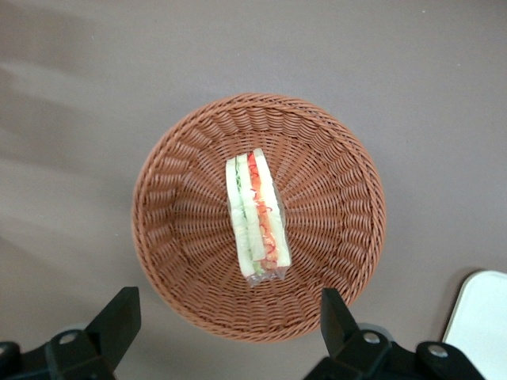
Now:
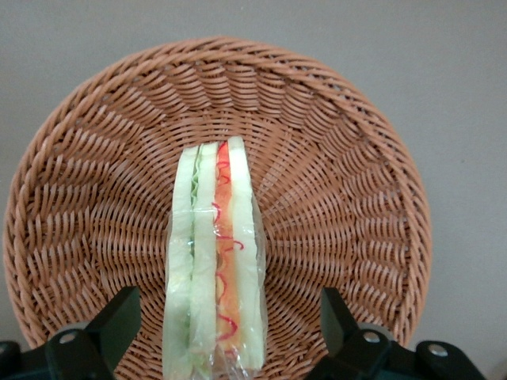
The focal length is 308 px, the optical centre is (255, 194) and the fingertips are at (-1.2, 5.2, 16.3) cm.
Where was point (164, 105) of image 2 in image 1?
[211, 135]
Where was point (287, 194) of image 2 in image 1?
[294, 179]
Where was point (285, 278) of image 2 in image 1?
[300, 232]
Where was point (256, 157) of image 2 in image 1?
[271, 159]
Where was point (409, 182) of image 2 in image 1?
[364, 161]
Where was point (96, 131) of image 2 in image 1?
[174, 157]
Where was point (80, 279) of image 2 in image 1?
[172, 249]
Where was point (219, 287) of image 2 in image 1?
[262, 230]
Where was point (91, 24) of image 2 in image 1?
[157, 91]
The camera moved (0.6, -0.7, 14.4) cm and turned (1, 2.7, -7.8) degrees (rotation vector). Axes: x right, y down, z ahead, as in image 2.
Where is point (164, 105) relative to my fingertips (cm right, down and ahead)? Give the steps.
Match in image 1: (211, 135)
Lens distortion: small
With the camera's turn undone = (211, 135) rotated by (-1, -2.7, 7.8) degrees = (204, 134)
Shift in x = 204 − 164 = 40 px
Pixels from centre = 204 − 255 = -51 px
Depth = (focal length × move right − pixels from centre × move ahead) ÷ shift = (308 × 0.6 − (-51) × 14.4) ÷ 40 = (184.8 − (-734.4)) ÷ 40 = 919.2 ÷ 40 = 23.0 cm
Right of the camera = (x − centre x) × depth ÷ focal length = (164 − 255) × 23.0 ÷ 308 = -6.8 cm
Down from the camera = (y − centre y) × depth ÷ focal length = (105 − 194) × 23.0 ÷ 308 = -6.6 cm
Offset = (right, down, depth) − fingertips = (-6.8, -6.6, 23.0) − (-1.2, 5.2, 16.3) = (-5.6, -11.8, 6.7) cm
If I closed now, would that point be between the fingertips? no
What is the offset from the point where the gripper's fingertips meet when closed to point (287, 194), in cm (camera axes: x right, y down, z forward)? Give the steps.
Match in image 1: (294, 179)
Lens distortion: small
With the camera's turn undone = (294, 179) rotated by (-1, -2.7, 7.8) degrees = (281, 189)
Shift in x = 281 − 287 = -6 px, too small to triangulate
Depth ≈ 24.7 cm
Right of the camera = (x − centre x) × depth ÷ focal length = (287 − 255) × 24.7 ÷ 308 = 2.6 cm
Down from the camera = (y − centre y) × depth ÷ focal length = (194 − 194) × 24.7 ÷ 308 = 0.0 cm
Offset = (right, down, depth) − fingertips = (2.6, 0.0, 24.7) − (-1.2, 5.2, 16.3) = (3.8, -5.2, 8.4) cm
If I closed now, would that point be between the fingertips? no
